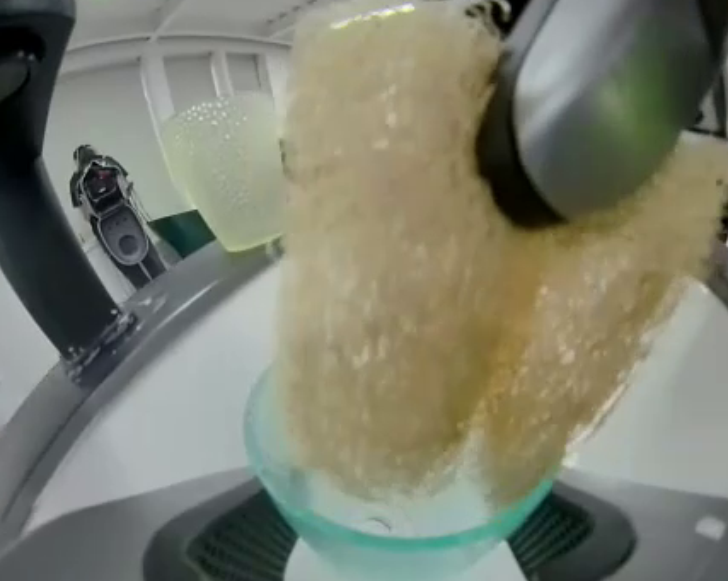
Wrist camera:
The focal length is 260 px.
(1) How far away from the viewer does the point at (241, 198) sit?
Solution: Around 169 millimetres.
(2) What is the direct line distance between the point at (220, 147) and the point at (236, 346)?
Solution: Around 123 millimetres, point to point.
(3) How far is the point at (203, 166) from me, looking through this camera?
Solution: About 148 millimetres.
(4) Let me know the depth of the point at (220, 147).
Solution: The point at (220, 147) sits about 148 millimetres away.
